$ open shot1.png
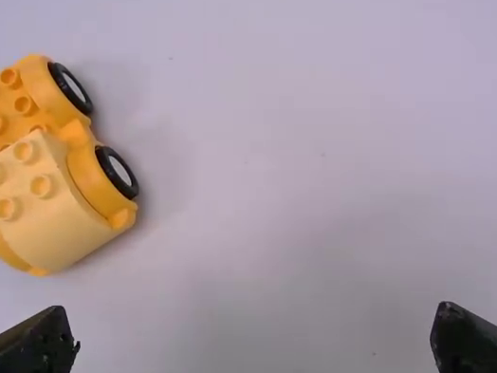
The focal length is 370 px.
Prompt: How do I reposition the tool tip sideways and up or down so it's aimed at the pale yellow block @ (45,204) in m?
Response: left 0.079, then up 0.006

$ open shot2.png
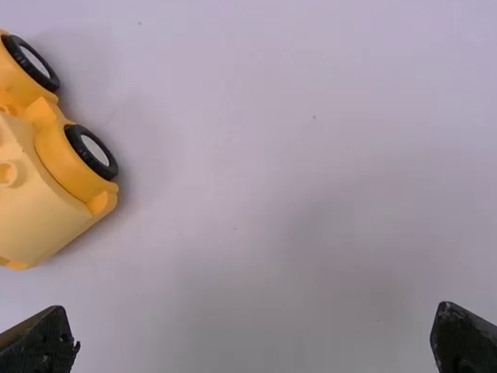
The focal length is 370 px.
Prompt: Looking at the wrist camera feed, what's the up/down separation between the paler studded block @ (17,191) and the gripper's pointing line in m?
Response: up 0.016

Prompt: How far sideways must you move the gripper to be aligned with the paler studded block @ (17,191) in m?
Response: left 0.082

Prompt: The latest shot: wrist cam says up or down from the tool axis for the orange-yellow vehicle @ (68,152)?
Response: up

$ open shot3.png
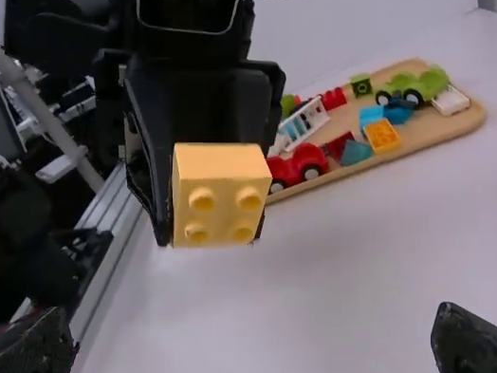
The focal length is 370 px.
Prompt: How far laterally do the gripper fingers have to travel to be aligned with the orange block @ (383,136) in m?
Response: right 0.159

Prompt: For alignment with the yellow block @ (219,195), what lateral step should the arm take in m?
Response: left 0.011

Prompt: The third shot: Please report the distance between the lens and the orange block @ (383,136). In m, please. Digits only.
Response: 0.449

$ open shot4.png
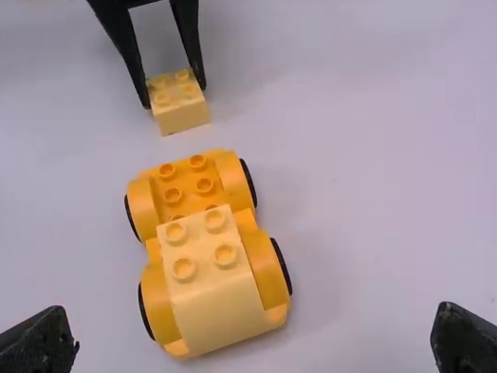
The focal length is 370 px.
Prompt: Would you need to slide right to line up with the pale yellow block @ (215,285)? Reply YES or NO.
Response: NO

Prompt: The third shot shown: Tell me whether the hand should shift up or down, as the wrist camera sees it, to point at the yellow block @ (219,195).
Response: up

